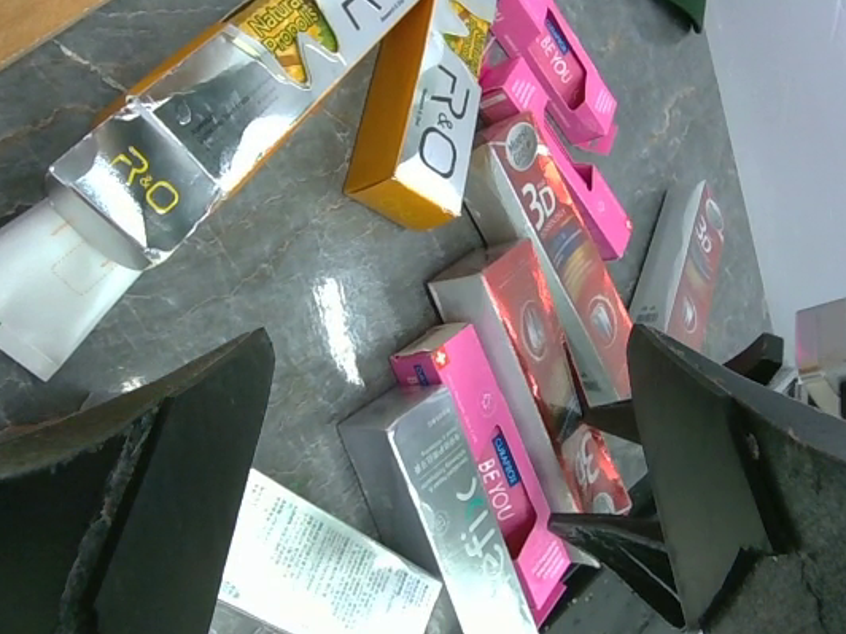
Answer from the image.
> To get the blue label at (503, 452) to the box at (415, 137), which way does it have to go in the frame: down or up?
Up
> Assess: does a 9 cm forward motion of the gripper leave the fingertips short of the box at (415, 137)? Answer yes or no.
Yes
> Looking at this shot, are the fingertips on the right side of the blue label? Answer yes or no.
No
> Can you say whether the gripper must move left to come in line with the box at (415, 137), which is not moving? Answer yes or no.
Yes
